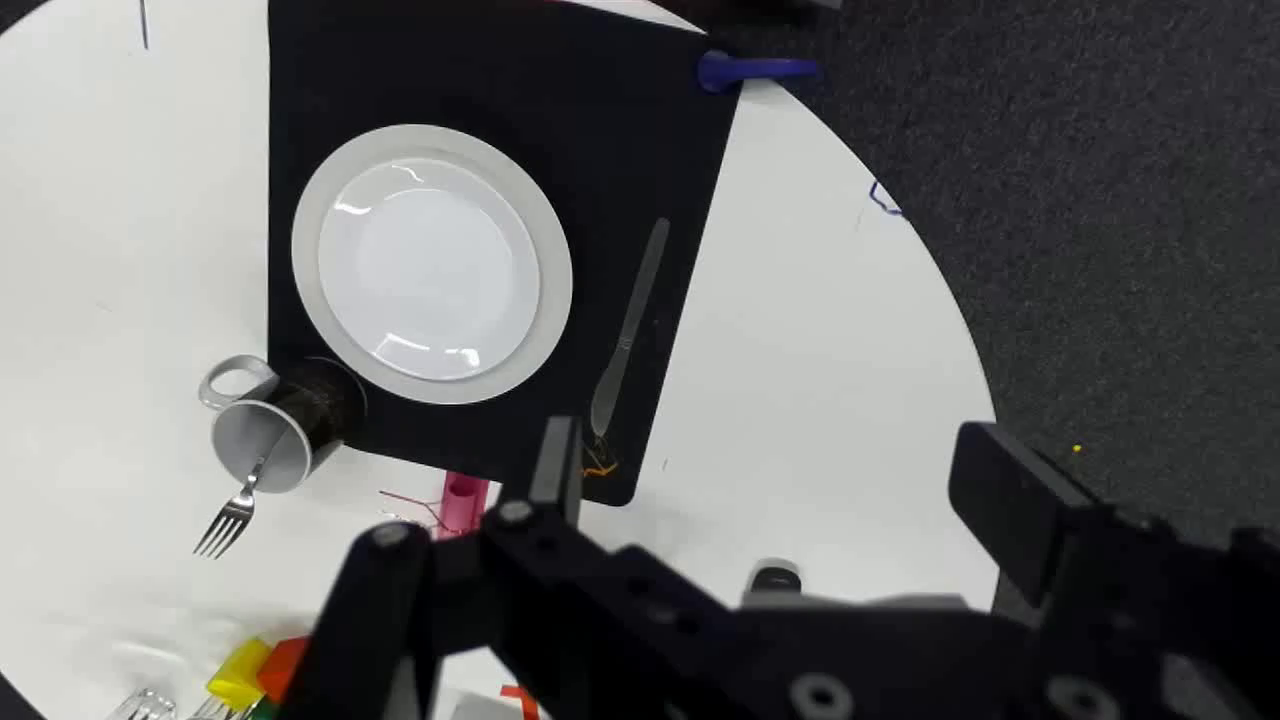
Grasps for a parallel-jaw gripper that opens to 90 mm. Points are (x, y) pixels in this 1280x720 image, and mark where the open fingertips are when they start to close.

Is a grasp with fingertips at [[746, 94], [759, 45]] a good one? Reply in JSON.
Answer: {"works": true}

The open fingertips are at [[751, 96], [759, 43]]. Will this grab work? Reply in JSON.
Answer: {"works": true}

